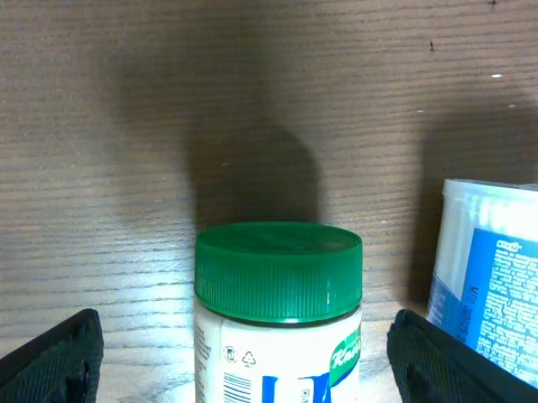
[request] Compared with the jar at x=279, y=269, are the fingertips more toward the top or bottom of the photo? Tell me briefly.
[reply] The fingertips are closer to the bottom edge than the jar at x=279, y=269.
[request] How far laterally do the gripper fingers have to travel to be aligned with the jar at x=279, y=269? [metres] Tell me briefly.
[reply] 0.011 meters to the right.
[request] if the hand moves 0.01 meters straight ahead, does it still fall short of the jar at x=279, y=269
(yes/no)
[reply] Yes.
